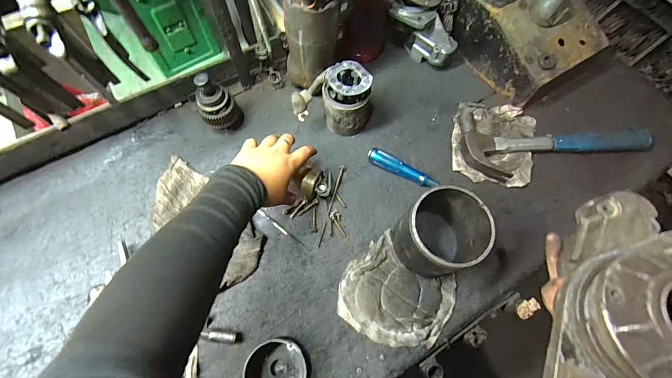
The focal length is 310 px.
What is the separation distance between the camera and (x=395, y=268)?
19.09 inches

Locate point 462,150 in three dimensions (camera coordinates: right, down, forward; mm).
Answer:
(225, -68, 556)

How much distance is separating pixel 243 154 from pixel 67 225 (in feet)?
1.124

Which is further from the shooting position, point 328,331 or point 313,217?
point 313,217

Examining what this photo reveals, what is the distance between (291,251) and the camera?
0.496m

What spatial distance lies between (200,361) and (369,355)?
239 millimetres

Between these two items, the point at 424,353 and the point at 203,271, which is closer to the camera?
the point at 203,271

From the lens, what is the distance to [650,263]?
0.688 feet

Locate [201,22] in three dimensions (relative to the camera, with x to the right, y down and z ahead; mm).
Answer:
(-267, -331, 619)

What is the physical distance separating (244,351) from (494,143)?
0.523 metres

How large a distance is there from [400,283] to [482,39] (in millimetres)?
474

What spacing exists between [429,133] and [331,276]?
1.042ft

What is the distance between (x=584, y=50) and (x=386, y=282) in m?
0.550

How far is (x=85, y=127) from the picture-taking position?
0.533 metres

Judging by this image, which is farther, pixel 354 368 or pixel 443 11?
pixel 443 11

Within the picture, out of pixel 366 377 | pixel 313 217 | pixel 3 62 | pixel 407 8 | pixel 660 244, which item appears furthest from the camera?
pixel 407 8

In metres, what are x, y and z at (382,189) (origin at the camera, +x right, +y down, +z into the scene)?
(0.079, 0.001, 0.538)

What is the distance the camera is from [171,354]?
0.209 metres

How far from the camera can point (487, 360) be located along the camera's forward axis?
1.168 m

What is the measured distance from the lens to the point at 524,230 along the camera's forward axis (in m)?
0.520

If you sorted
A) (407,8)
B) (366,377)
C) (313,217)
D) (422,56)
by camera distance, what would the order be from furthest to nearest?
(422,56) → (407,8) → (313,217) → (366,377)

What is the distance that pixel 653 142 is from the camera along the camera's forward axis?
1.895 ft

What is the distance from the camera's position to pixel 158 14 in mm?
560
